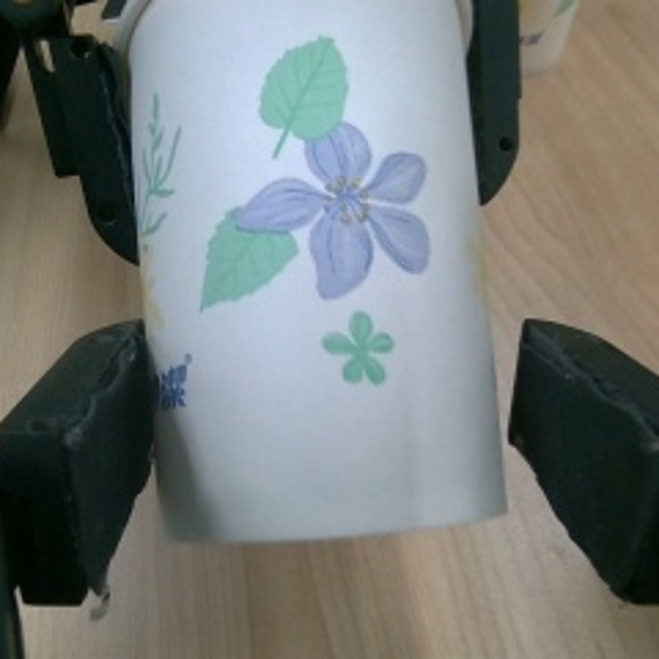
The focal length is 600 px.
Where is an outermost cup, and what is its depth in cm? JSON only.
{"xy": [308, 204], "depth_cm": 7.1}
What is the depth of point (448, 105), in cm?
7.8
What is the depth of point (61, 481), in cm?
6.3
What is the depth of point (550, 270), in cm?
22.5
